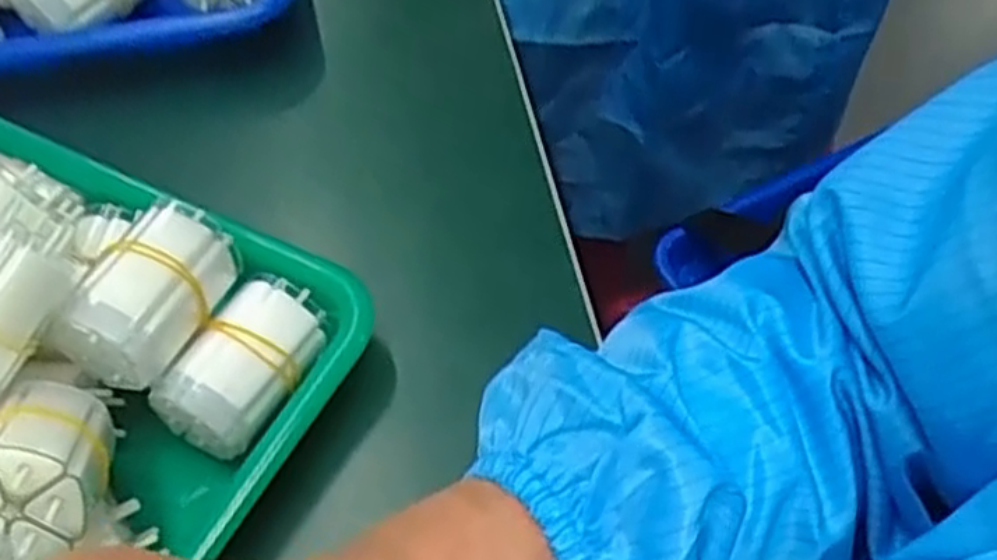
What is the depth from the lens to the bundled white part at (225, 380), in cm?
37.2
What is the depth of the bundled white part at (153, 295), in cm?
35.5
